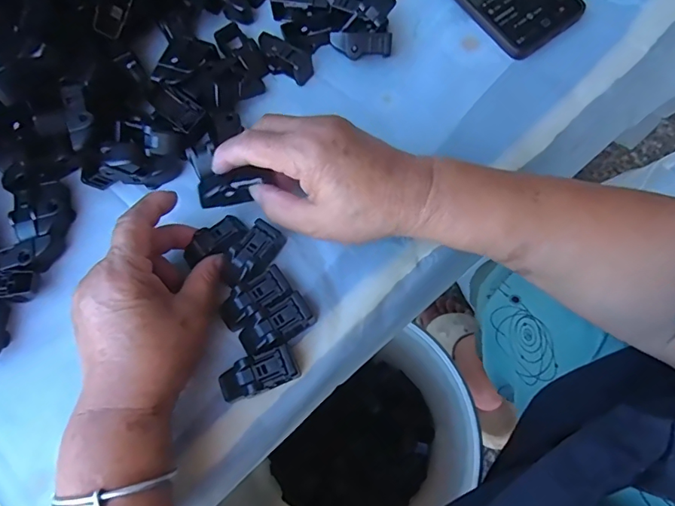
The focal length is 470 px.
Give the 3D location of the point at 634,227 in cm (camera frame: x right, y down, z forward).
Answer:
(17.1, -1.5, 26.9)

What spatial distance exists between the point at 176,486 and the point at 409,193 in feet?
0.738

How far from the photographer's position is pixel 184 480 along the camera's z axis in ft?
0.939

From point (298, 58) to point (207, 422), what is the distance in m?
0.274

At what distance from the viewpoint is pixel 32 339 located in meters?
0.321

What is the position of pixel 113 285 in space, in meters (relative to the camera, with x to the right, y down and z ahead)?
(-0.121, 0.018, 0.254)

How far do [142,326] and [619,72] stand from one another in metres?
0.390

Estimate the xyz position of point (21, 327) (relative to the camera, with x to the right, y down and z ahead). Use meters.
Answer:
(-0.218, 0.051, 0.324)

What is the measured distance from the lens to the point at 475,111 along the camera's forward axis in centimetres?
36.0

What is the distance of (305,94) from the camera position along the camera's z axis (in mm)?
379

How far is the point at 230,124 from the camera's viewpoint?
34.8 centimetres

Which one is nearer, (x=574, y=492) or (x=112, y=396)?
(x=574, y=492)

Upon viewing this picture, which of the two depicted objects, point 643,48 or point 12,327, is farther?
point 643,48

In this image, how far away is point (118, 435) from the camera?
23.6cm

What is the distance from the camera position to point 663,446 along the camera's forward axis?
0.180 meters

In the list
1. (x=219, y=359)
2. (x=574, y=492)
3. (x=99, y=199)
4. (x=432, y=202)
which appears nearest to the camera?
(x=574, y=492)

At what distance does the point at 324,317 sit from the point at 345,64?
209 millimetres

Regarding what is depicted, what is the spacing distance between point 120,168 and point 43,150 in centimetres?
5.7

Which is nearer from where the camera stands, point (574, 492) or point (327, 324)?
point (574, 492)

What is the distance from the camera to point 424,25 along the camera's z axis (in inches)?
15.55

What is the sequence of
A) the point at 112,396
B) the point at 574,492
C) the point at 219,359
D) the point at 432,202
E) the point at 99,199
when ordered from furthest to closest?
the point at 99,199 → the point at 219,359 → the point at 432,202 → the point at 112,396 → the point at 574,492

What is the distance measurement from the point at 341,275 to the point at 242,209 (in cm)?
8.8

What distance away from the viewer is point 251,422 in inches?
11.78
